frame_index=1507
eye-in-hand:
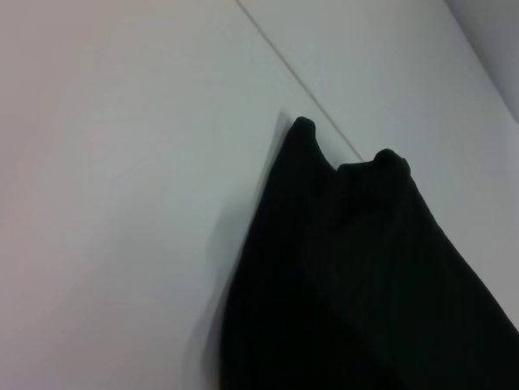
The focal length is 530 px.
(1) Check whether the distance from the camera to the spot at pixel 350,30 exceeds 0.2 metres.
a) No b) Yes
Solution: b
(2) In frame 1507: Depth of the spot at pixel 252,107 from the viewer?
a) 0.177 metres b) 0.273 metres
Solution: b
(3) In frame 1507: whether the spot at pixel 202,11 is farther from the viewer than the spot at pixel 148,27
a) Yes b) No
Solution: a
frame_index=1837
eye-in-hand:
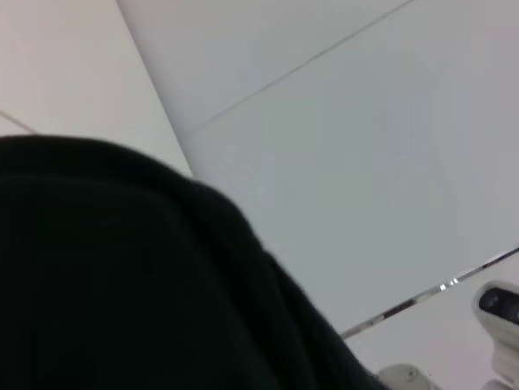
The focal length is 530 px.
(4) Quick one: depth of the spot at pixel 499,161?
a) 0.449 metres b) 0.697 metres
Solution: b
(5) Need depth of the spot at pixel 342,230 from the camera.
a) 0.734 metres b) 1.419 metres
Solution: a
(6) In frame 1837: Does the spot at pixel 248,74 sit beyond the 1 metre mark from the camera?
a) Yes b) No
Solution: b
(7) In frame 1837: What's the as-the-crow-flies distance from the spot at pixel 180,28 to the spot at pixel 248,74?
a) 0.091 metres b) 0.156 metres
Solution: b
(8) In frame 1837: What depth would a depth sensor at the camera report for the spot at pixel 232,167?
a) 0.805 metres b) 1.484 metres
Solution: a
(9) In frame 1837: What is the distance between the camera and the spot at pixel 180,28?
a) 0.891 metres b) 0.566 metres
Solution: a
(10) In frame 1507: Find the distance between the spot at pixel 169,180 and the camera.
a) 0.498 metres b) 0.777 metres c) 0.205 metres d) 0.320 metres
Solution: c
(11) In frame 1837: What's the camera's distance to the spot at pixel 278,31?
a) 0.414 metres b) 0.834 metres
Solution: b
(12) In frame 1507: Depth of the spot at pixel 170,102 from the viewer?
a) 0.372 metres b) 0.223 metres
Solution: b
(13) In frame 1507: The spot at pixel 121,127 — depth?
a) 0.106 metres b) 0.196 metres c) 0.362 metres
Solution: b
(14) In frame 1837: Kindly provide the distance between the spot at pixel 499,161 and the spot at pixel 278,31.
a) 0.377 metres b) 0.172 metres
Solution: a
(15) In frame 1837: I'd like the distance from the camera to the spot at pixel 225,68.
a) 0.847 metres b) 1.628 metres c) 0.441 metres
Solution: a
